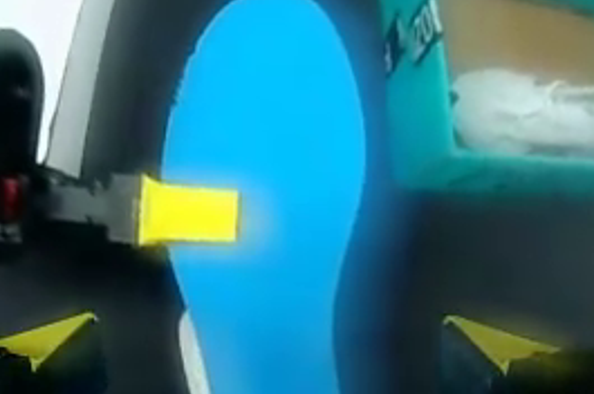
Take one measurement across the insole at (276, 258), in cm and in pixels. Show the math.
True size ≈ 7.4 cm
Edges: (171, 258), (344, 258)
Size in the image = 344 − 171 = 173 px
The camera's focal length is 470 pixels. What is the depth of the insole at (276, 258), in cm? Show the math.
Distance = focal length × true size ÷ size in the image = 470 × 7.4 ÷ 173 = 20.1 cm
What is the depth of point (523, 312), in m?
0.505
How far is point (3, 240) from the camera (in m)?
0.176
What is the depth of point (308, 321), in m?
0.193
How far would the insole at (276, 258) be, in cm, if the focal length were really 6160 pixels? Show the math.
Distance = focal length × true size ÷ size in the image = 6160 × 7.4 ÷ 173 = 263.5 cm
